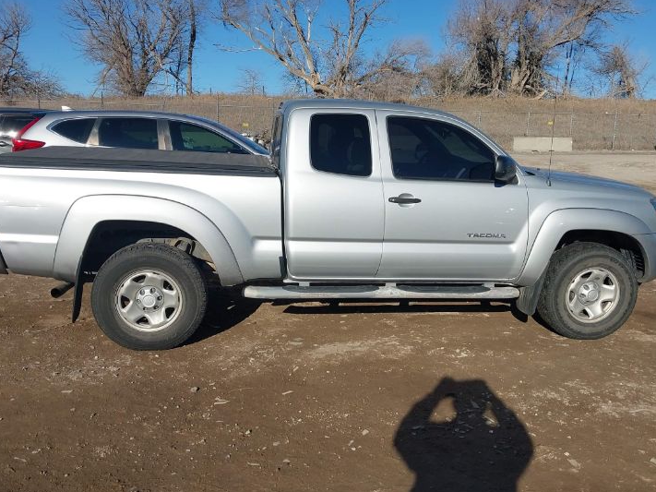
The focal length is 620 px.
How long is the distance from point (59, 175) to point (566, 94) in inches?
1955

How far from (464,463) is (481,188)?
2.37 metres

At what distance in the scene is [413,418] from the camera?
12.8 feet

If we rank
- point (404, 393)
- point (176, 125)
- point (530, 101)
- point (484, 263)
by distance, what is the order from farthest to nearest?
point (530, 101)
point (176, 125)
point (484, 263)
point (404, 393)

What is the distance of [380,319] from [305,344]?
926mm

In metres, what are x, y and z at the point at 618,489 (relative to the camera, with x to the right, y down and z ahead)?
(1.53, 1.29, 3.20)

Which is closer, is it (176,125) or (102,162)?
(102,162)

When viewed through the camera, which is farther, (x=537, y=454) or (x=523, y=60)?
(x=523, y=60)

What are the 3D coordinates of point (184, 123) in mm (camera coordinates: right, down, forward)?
(-2039, -1750, 8867)

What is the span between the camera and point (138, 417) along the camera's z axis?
153 inches

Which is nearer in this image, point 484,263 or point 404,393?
point 404,393

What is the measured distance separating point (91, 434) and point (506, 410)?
2619 millimetres

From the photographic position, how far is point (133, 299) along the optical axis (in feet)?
15.8

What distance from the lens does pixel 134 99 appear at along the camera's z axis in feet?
136

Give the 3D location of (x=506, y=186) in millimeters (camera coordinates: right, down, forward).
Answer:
(1463, -484, 5037)

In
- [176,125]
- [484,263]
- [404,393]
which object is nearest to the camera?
[404,393]

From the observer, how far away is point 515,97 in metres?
46.2

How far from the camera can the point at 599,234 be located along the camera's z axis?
5402mm

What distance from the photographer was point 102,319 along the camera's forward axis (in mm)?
4767

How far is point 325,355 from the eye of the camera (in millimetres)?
4911

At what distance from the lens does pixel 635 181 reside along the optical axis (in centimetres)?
1869

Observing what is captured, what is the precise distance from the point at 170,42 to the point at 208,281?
4680 cm

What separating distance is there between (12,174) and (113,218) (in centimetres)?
80
